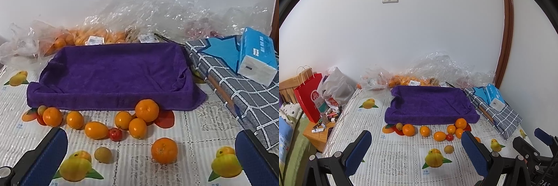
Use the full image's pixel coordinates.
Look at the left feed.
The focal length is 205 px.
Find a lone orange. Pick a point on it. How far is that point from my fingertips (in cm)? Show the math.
Where the fingertips would meet: pixel (153, 128), depth ≈ 12.9 cm
Lone orange: pixel (164, 150), depth ≈ 29.4 cm
Ahead = object depth - fingertip depth = 29.4 - 12.9 = 16.5 cm
Right of the fingertips ≈ 1.8 cm
Down from the fingertips ≈ 8.1 cm
Straight-line distance = sqrt(ahead^2 + right^2 + down^2) = sqrt(16.5^2 + 1.8^2 + 8.1^2) = 18.5 cm
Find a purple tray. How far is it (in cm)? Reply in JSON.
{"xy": [111, 72], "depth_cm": 50.1}
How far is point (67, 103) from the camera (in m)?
0.392
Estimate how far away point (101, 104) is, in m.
0.393
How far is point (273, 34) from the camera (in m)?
0.674
